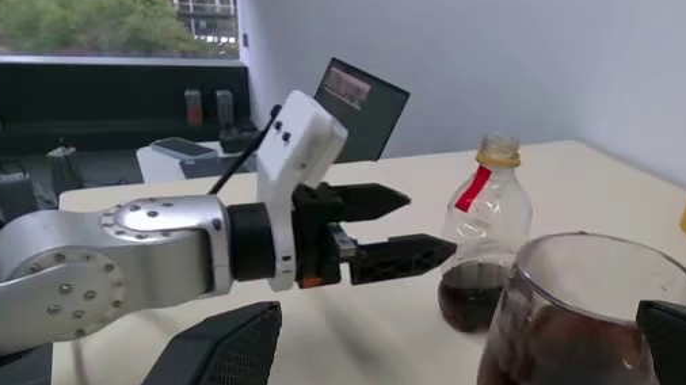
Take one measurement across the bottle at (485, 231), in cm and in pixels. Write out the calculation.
Real size ≈ 14.2 cm
Edge pixels: (466, 330), (504, 138)
Size in the image = √((504 - 466)² + (330 - 138)²) = 196 px
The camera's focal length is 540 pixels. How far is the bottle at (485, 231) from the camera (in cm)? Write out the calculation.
Depth = focal length × real size / size in the image = 540 × 14.2 / 196 = 39.1 cm
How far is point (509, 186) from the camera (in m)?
0.359
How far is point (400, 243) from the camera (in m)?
0.339
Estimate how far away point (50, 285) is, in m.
0.255
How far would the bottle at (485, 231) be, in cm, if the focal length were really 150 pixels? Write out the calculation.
Depth = focal length × real size / size in the image = 150 × 14.2 / 196 = 10.9 cm
